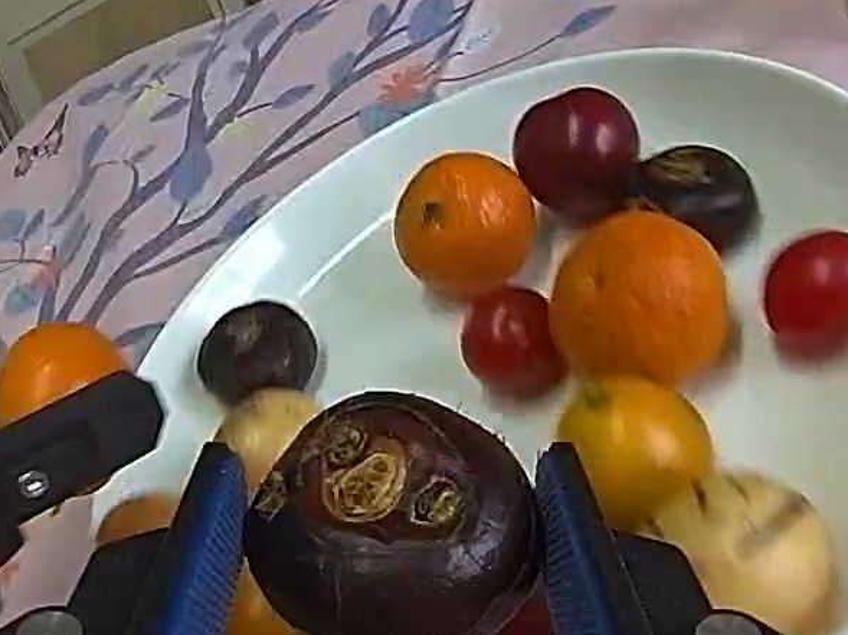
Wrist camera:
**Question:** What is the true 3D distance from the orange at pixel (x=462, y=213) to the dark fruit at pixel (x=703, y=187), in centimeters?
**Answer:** It's about 7 centimeters.

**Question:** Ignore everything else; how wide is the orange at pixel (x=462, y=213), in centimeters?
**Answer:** 4 centimeters, roughly.

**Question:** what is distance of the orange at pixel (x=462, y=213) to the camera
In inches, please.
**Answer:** Around 10 inches.

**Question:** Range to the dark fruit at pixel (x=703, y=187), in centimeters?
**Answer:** 24 centimeters from the camera.

